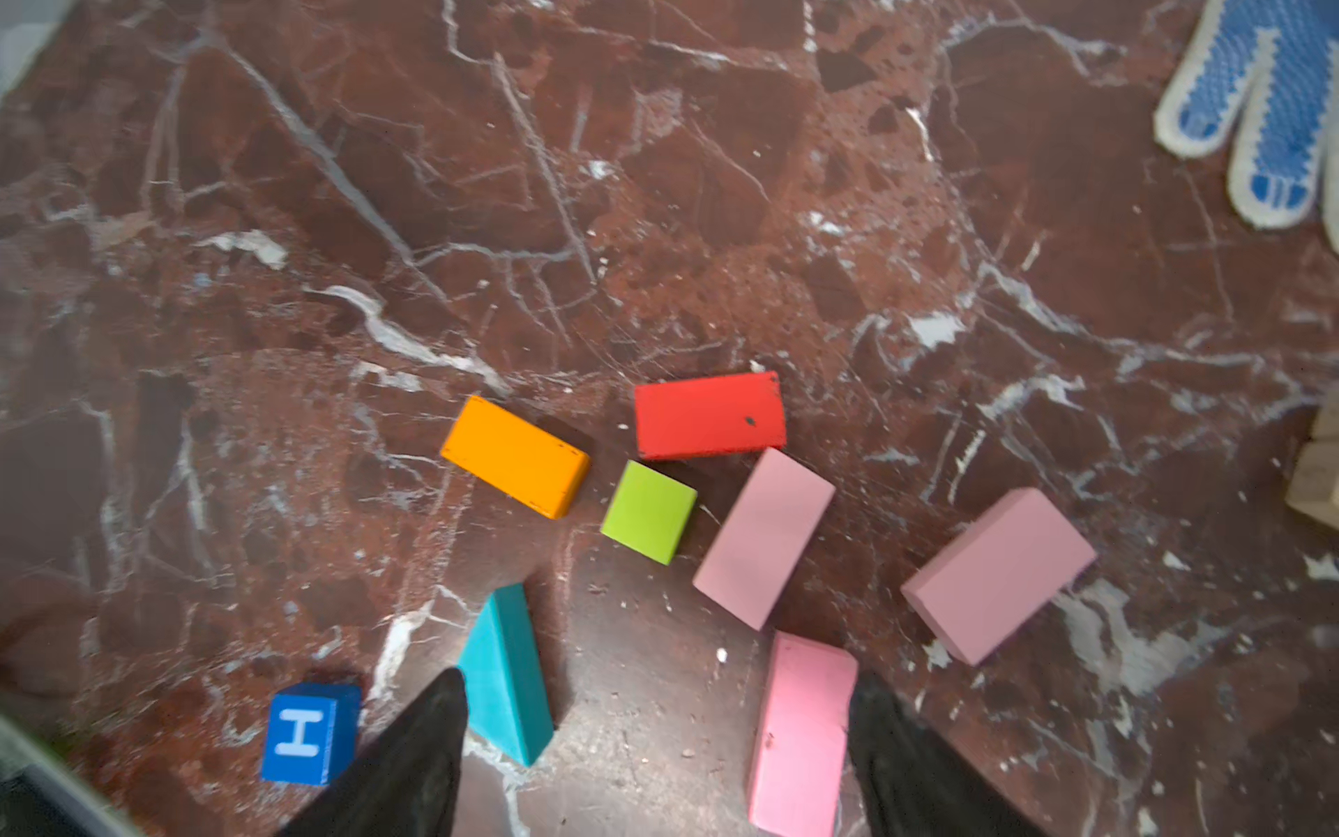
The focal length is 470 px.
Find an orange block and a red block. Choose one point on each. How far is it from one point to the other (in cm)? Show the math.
Orange block: pixel (518, 457), depth ≈ 20.0 cm
Red block: pixel (704, 416), depth ≈ 19.5 cm
Offset across the image ≈ 7.9 cm
Depth offset = 20.0 - 19.5 = 0.5 cm
Total distance = √(offset across the image² + depth offset²) = √(7.9² + 0.5²) = 7.9 cm
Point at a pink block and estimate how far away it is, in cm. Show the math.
Position in the image: (1006, 565)
Opposite edges: (933, 630), (1063, 515)
Size in the image = √((1063 - 933)² + (630 - 515)²) = 174 px
Real size ≈ 6.2 cm
Depth = focal length · real size / size in the image = 470 · 6.2 / 174 = 16.7 cm
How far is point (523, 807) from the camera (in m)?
0.189
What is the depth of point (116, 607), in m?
0.224
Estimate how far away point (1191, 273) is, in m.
0.198
